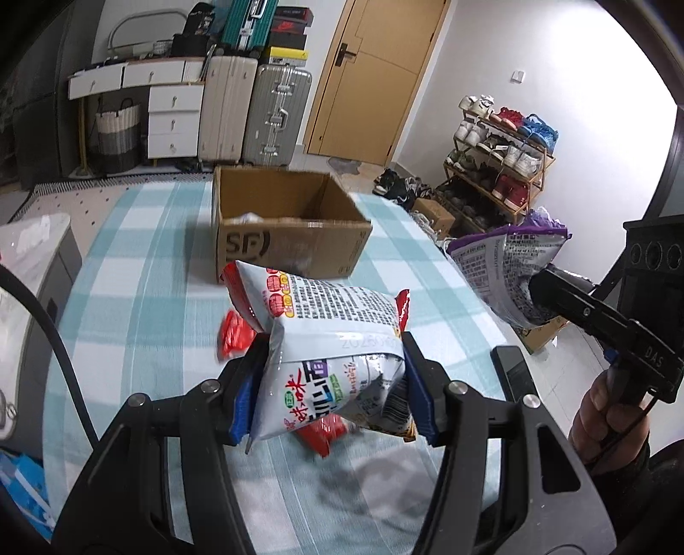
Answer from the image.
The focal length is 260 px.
### So how far away from us is the point at (388,144) in this picture, in centimetres? Just the number.
287.3

### Which is nearest the camera out of the point at (154,349) and the point at (269,173)?
point at (154,349)

### I want to know how far the point at (354,384) is from the camera. Answer in centimetres. Just the number.
9.0

